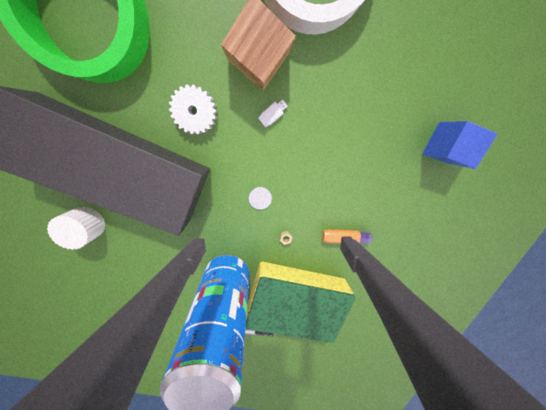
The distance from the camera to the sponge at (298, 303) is 24.8 cm.
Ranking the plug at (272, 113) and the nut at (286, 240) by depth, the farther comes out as the nut.
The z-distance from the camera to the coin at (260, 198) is 23.7 cm.
